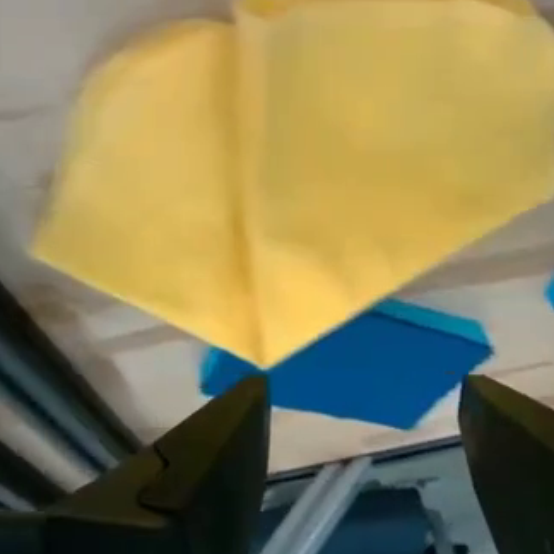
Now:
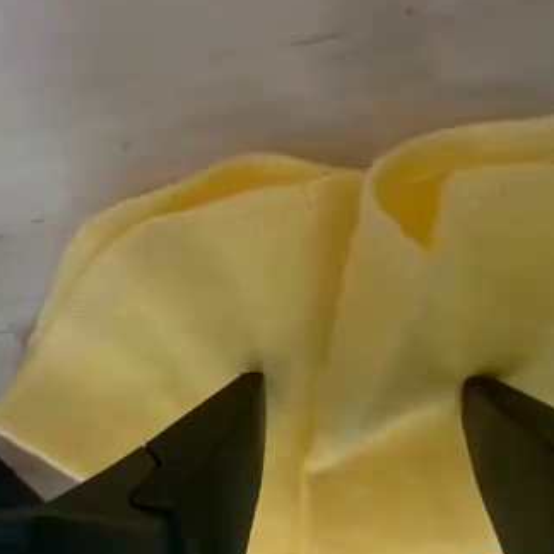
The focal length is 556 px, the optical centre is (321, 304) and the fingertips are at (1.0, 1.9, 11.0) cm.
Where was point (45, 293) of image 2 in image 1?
[61, 145]
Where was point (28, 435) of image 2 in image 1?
[57, 264]
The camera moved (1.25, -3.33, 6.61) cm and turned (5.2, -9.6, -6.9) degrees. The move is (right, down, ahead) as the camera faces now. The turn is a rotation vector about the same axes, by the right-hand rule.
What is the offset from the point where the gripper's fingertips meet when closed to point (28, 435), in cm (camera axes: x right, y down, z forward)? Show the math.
Match in image 1: (57, 264)
Lens distortion: small
Without the rotation = (57, 264) rotated by (-5.2, 9.6, 6.9) degrees = (168, 291)
Disparity in y = 291 - 435 = -144 px
Pixels from centre = 291 - 304 = -13 px
Depth = (focal length × move down - pixels from centre × move ahead) / disparity = (556 × (-3.33) - (-13) × 6.61) / (-144) = (-1851.48 - (-85.93)) / (-144) = -1765.55 / (-144) = 12.3 cm
Right of the camera = (x - centre x) × depth / focal length = (28 - 321) × 12.3 / 556 = -6.5 cm
Down from the camera = (y - centre y) × depth / focal length = (435 - 304) × 12.3 / 556 = 2.9 cm
From the fingertips = (right, down, depth) - fingertips = (-6.5, 2.9, 12.3) - (1.0, 1.9, 11.0) = (-7.5, 1.0, 1.3) cm
If I closed now, would that point be between the fingertips? no
